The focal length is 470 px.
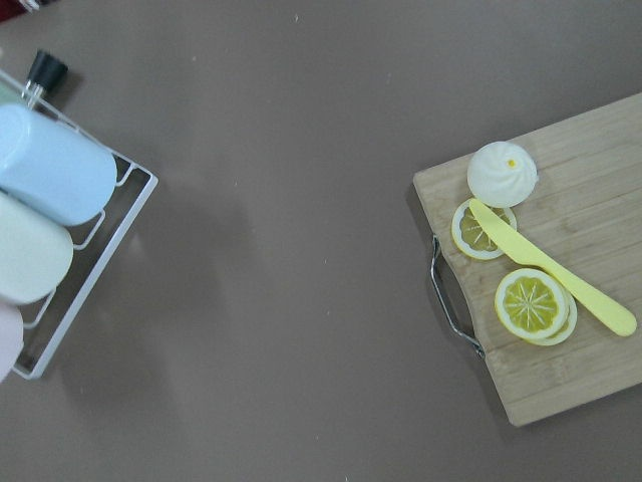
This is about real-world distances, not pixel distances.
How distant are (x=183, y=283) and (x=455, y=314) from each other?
0.873 feet

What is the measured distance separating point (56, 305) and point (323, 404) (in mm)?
286

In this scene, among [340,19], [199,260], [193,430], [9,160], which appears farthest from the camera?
[340,19]

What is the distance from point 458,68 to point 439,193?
143mm

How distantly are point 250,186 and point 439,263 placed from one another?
0.204m

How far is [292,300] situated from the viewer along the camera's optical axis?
0.452 metres

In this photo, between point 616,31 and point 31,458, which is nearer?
point 31,458

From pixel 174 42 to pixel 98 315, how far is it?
0.308m

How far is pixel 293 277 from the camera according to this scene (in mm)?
456

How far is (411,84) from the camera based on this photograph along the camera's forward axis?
484 mm

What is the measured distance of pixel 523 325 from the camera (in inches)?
15.54

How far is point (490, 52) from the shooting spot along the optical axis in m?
0.483

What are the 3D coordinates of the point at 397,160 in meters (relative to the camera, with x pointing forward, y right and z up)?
(0.470, 0.077, 0.084)

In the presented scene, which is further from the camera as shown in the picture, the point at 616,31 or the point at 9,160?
the point at 616,31

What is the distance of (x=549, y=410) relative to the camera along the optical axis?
0.395 m

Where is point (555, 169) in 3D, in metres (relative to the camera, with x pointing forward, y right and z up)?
(0.438, 0.219, 0.070)

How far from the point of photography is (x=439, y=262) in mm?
443

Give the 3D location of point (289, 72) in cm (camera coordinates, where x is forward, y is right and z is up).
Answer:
(50.1, -3.4, 18.3)

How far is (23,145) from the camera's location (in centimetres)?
33.0

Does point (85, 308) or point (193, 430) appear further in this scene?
point (85, 308)

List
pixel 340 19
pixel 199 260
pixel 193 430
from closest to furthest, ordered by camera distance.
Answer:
pixel 193 430 < pixel 199 260 < pixel 340 19

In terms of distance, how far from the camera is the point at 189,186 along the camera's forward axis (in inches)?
19.14

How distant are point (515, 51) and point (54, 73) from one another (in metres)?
0.492
